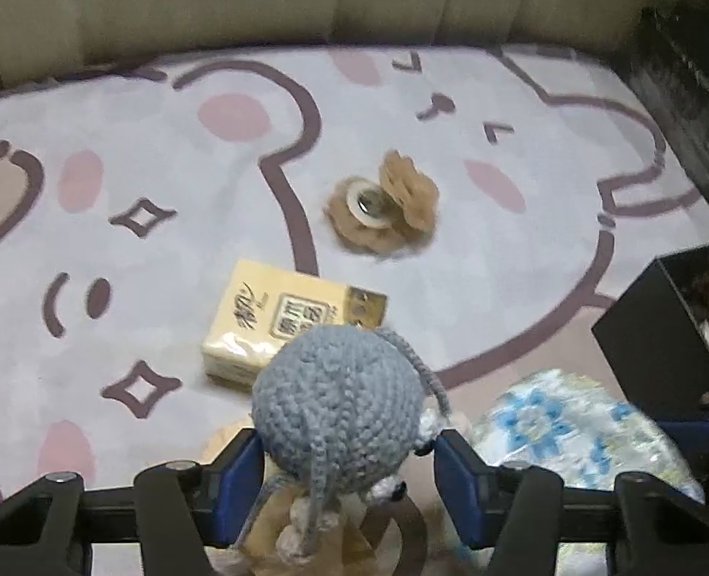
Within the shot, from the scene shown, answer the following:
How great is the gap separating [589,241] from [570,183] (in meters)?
0.051

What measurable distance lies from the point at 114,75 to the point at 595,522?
0.380 metres

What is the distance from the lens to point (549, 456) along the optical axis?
18.0 centimetres

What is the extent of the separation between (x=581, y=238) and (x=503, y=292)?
0.082 m

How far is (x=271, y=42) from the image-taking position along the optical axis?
382 mm

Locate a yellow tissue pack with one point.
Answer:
(289,323)

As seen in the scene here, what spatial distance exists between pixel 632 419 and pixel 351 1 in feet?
1.116

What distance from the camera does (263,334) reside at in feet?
0.759

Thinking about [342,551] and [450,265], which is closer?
[342,551]

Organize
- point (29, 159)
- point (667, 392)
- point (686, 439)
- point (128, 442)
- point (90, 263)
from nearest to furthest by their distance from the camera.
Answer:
point (686, 439) → point (128, 442) → point (667, 392) → point (90, 263) → point (29, 159)

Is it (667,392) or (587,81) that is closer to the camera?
(667,392)

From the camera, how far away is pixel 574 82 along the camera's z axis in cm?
42.6

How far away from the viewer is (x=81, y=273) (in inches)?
10.29

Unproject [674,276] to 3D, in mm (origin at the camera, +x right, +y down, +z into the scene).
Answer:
(173, -8, 260)

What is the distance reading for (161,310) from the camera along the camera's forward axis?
258mm

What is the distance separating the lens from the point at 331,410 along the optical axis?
13.3 cm

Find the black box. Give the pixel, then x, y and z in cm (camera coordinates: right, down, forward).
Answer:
(689, 323), at (15.9, 1.5, 22.5)

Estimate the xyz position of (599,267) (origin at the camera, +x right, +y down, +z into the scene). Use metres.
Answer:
(0.155, -0.014, 0.323)

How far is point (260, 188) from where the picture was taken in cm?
30.6

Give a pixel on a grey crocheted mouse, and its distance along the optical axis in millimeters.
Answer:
(340,403), 134 millimeters

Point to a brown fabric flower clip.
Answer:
(384, 213)
